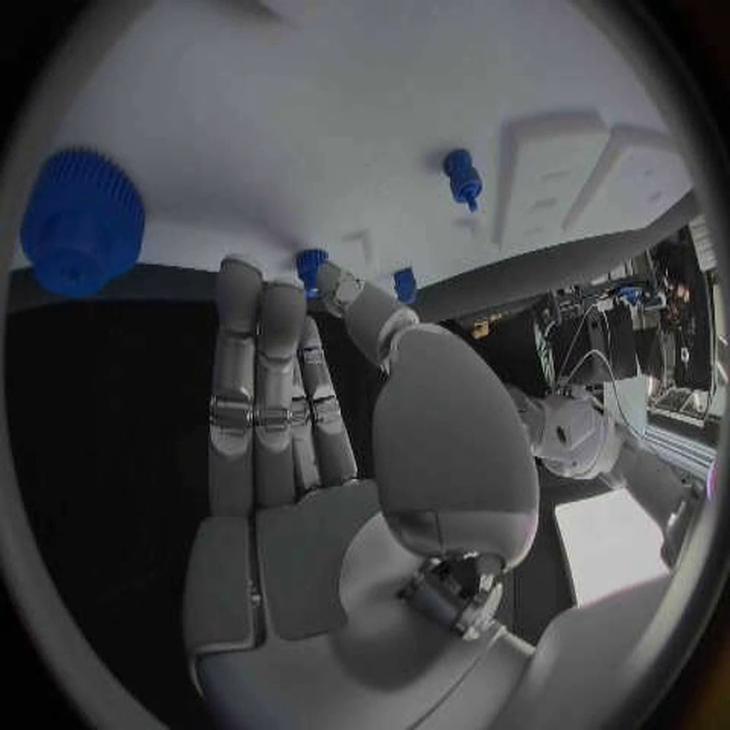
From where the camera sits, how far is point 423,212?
10.2cm

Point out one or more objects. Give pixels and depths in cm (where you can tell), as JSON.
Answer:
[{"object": "board", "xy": [304, 122]}, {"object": "blue gear", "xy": [84, 221]}, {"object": "blue peg", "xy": [312, 266], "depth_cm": 11.7}]

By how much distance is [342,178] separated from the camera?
0.237ft

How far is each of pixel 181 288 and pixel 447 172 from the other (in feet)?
0.580

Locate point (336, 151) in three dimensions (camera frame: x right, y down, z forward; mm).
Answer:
(-8, -63, 59)

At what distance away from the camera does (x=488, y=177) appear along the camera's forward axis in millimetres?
74

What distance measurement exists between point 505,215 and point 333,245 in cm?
11.2

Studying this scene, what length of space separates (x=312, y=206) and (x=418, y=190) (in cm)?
5.2

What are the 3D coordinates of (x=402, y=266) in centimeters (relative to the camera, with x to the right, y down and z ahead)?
(3.8, -6.9, 17.0)

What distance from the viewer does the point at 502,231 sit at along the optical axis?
11.7cm

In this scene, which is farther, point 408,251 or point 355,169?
point 408,251

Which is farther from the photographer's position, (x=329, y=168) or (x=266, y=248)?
(x=266, y=248)

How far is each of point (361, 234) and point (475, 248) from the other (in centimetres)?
10.8

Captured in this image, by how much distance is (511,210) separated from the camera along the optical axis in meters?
0.091

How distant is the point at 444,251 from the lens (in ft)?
0.503

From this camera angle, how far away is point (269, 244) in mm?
101

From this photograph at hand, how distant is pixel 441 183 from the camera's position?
3.17 inches

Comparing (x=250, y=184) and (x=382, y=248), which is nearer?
(x=250, y=184)
